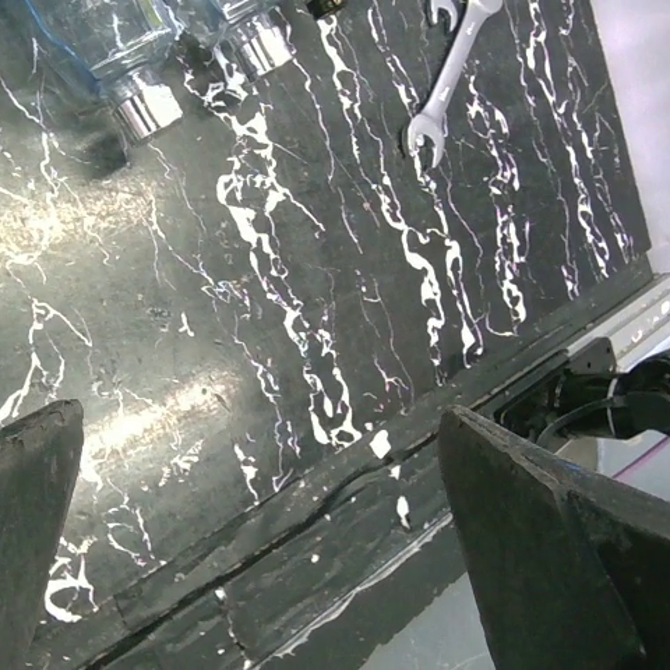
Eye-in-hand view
Query: From the camera's view, to which side is the silver cap @ (148, 110) displaced from the gripper, right or left?
Result: left
Query: Which way should I slide the picture under the crop box to centre the silver cap @ (148, 110), left or right?
Result: right
